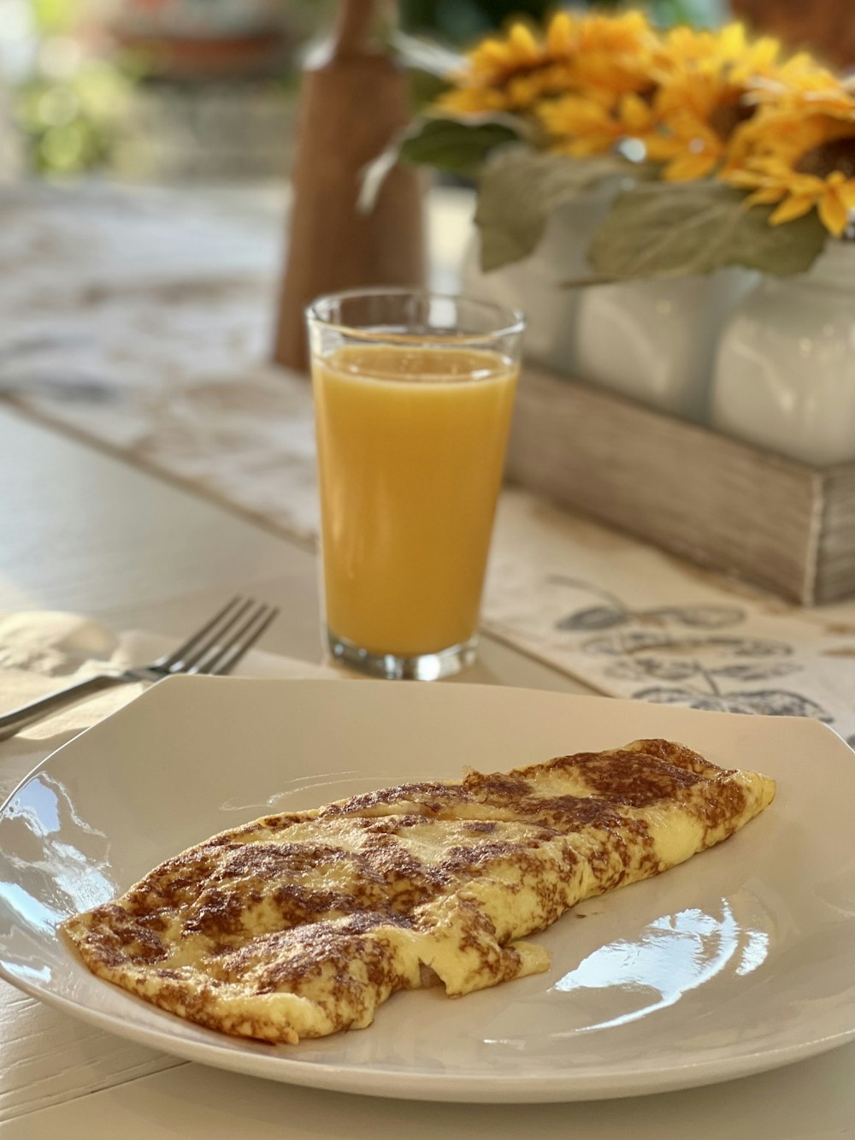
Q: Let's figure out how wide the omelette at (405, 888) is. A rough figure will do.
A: I'd put it at 6 cm.
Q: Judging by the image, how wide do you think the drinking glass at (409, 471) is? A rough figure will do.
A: I'd estimate 7 cm.
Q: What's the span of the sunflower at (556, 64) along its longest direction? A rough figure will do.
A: I'd say 11 cm.
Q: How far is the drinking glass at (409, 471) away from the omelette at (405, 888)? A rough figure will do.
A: Estimated: 22 cm.
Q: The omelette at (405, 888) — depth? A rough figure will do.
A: 62 cm or so.
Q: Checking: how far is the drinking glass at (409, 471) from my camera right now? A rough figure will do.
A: Estimated at 81 cm.
